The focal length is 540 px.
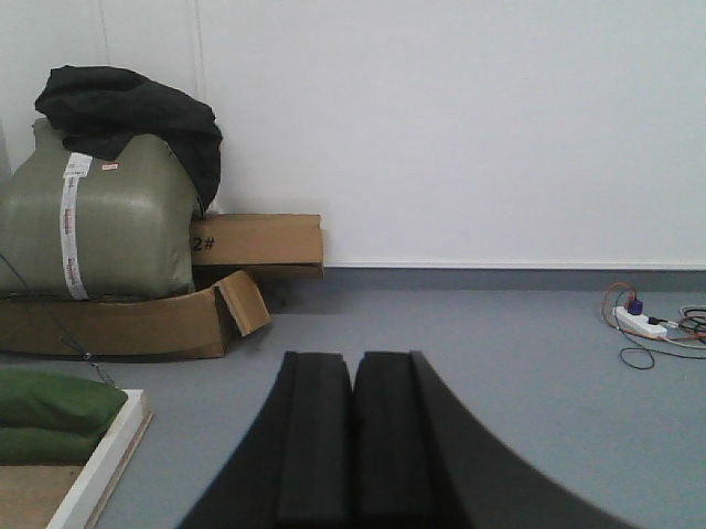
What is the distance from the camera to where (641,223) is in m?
2.185

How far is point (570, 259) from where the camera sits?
2242 millimetres

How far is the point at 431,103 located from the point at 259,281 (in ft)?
3.139

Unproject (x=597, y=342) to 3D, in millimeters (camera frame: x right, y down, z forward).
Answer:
(845, 329, 1900)

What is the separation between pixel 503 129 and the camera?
2065 millimetres

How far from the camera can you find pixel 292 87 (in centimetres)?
201.9

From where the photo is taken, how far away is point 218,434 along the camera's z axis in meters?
1.438

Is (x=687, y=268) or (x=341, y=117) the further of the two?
(x=687, y=268)

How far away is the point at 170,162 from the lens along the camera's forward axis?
181.9 centimetres

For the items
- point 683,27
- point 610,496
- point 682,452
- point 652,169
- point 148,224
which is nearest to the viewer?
point 610,496

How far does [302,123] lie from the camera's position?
206.4 cm

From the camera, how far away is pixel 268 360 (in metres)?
1.773

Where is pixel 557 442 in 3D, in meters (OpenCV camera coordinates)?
(0.528, 0.505, 1.419)

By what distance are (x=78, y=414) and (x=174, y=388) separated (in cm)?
37.7

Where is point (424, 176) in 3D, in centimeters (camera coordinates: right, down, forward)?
(27.9, -27.5, 212.9)

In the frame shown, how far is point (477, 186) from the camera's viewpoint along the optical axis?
214.0 centimetres

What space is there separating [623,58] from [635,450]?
1.352 meters

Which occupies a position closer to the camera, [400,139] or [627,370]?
[627,370]

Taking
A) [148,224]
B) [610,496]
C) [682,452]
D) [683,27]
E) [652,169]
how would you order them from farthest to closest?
[652,169], [683,27], [148,224], [682,452], [610,496]

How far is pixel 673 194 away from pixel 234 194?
171.6 cm

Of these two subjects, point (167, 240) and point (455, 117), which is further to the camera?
point (455, 117)

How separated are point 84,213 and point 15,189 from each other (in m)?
0.236

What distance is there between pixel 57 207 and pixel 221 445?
0.858 meters
